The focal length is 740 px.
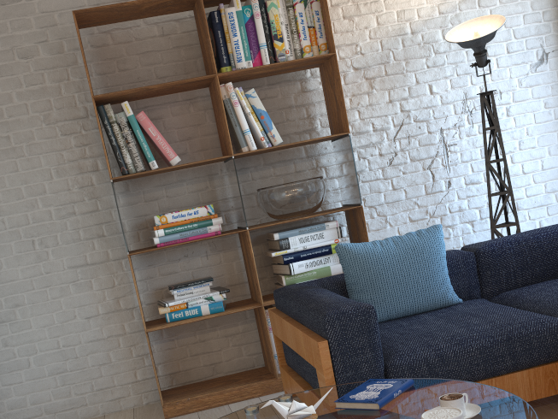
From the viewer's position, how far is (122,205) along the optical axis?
4.34 metres

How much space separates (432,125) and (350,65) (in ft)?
2.05

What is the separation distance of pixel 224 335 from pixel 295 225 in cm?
79

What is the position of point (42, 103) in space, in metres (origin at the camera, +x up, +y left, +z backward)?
(0.59, 1.33, -4.26)

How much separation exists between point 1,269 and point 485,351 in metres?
2.75

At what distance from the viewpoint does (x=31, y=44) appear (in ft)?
14.0

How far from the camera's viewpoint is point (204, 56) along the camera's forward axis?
4287 mm

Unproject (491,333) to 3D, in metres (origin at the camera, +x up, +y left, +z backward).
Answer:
(-0.49, -0.84, -2.91)

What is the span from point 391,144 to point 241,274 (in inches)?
47.6

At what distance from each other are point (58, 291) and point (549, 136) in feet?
10.4

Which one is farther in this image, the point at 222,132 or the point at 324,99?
the point at 324,99

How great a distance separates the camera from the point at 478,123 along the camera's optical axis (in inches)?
188

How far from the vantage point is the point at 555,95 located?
16.0 feet

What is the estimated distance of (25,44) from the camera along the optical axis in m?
4.25

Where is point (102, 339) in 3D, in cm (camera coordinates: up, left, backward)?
(-76, 104, -431)

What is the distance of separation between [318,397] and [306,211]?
73.8 inches

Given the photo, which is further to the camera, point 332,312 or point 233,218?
point 233,218

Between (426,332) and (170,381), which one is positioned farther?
(170,381)

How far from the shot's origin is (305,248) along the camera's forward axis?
4.18m

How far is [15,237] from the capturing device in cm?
422

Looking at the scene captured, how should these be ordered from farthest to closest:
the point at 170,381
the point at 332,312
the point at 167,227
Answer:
the point at 170,381 → the point at 167,227 → the point at 332,312

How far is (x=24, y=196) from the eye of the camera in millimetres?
4237

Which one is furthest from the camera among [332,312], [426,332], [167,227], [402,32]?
[402,32]
